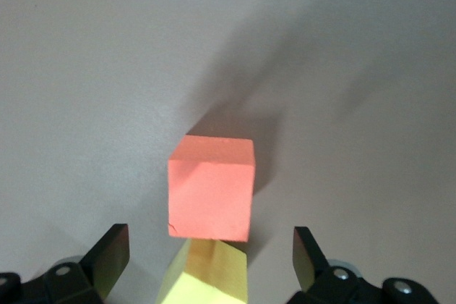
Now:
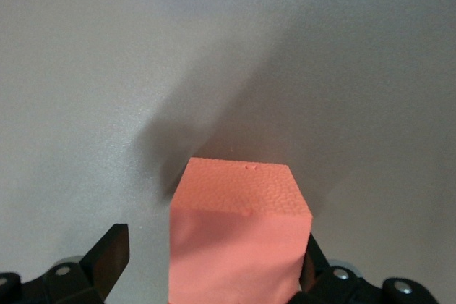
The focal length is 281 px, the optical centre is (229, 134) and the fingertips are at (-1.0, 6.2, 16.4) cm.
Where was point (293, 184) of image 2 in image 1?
[250, 150]
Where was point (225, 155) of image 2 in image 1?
[208, 133]
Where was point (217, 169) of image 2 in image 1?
[201, 141]
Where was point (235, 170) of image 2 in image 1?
[214, 142]
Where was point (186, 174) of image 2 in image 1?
[180, 144]
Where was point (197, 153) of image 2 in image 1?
[190, 132]
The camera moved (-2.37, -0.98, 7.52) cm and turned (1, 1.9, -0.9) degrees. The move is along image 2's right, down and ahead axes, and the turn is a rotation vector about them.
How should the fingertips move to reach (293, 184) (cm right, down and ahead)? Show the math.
Match in image 1: (250, 150)
Lens distortion: small
Corrected for the turn = (250, 150) rotated by (-1, -1.9, 0.9) degrees = (240, 155)
Parallax in x = 240 - 293 = -53 px
Pixels from centre = 240 - 229 = 11 px
Depth = (focal length · move right - pixels from centre · move ahead) / parallax = (281 · (-2.37) - 11 · 7.52) / (-53) = (-665.97 - 82.72) / (-53) = -748.69 / (-53) = 14.1 cm
Right of the camera = (x - centre x) · depth / focal length = (293 - 229) · 14.1 / 281 = 3.2 cm
Down from the camera = (y - centre y) · depth / focal length = (184 - 134) · 14.1 / 281 = 2.5 cm
Offset = (right, down, depth) - fingertips = (3.2, 2.5, 14.1) - (-1.0, 6.2, 16.4) = (4.2, -3.7, -2.3) cm
Between the fingers? no
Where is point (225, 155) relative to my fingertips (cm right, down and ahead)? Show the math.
Match in image 1: (208, 133)
Lens distortion: small
Corrected for the turn = (208, 133) rotated by (-1, -1.9, 0.9) degrees = (199, 138)
Parallax in x = 199 - 225 = -26 px
Pixels from centre = 199 - 229 = -30 px
Depth = (focal length · move right - pixels from centre · move ahead) / parallax = (281 · (-2.37) - (-30) · 7.52) / (-26) = (-665.97 - (-225.6)) / (-26) = -440.37 / (-26) = 16.9 cm
Right of the camera = (x - centre x) · depth / focal length = (225 - 229) · 16.9 / 281 = -0.2 cm
Down from the camera = (y - centre y) · depth / focal length = (155 - 134) · 16.9 / 281 = 1.3 cm
Offset = (right, down, depth) - fingertips = (-0.2, 1.3, 16.9) - (-1.0, 6.2, 16.4) = (0.8, -4.9, 0.5) cm
Between the fingers? no
